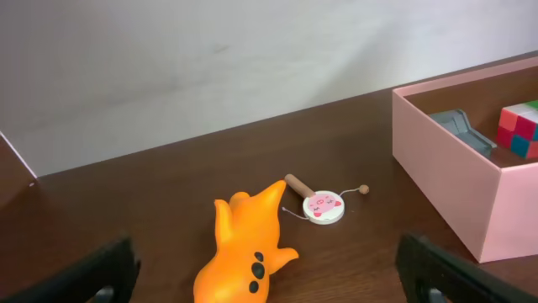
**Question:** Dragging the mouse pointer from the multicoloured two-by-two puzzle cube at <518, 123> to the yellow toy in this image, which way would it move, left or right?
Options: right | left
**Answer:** left

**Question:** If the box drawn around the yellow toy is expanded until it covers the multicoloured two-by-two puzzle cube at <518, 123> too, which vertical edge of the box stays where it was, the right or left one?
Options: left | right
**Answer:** left

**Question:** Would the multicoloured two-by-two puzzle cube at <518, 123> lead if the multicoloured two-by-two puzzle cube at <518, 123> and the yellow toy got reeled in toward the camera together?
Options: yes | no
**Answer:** no

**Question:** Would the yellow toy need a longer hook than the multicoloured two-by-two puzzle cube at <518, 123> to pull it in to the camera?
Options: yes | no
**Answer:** no

